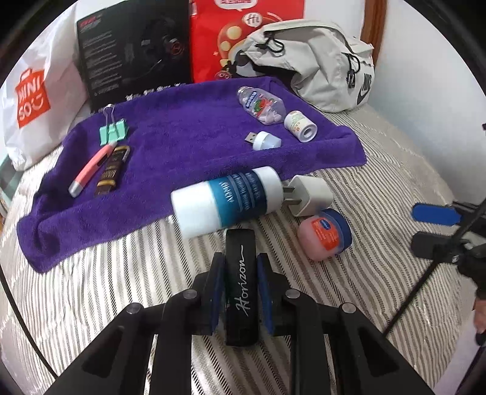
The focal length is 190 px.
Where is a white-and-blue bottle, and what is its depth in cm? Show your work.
Pixel: (228, 202)
Endpoints: (175, 216), (282, 185)
Size in the image = sqrt((282 - 175)^2 + (216 - 185)^2) = 111 px
Physical size: about 7.5 cm
Distance from the camera = focal length * physical size / size in the image = 190 * 7.5 / 111 = 12.8 cm
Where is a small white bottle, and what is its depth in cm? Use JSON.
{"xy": [301, 126], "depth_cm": 18.7}
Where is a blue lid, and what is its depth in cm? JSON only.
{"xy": [343, 228], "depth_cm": 12.3}
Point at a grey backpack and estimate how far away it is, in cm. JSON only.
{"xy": [319, 64], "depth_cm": 21.6}
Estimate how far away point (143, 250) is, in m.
0.128
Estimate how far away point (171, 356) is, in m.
0.044
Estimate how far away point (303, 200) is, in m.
0.133
